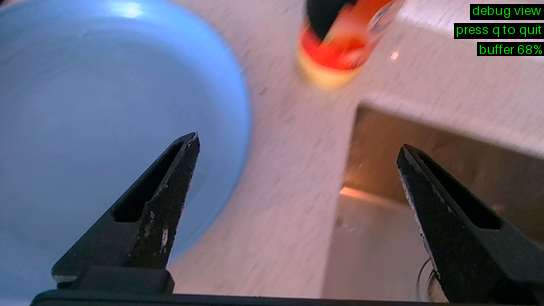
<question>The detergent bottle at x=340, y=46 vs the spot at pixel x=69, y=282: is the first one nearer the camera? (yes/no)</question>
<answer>No</answer>
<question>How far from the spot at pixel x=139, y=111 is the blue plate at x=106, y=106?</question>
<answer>Approximately 2.3 cm</answer>
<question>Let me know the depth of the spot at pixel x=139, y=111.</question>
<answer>Approximately 19.1 cm</answer>
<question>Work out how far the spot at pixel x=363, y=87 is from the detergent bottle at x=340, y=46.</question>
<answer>Approximately 5.8 cm</answer>
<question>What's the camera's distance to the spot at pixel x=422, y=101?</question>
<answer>Approximately 23.2 cm</answer>
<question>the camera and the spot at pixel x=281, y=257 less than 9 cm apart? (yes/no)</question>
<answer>No</answer>
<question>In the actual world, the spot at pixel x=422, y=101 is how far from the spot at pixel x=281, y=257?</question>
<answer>Approximately 17.3 cm</answer>
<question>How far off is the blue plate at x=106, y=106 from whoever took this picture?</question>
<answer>Approximately 19.1 cm</answer>
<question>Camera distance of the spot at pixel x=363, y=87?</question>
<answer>Approximately 22.9 cm</answer>
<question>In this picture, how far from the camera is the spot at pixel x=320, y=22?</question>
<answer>Approximately 17.1 cm</answer>
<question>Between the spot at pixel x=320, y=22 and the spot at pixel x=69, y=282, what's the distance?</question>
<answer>Approximately 17.4 cm</answer>
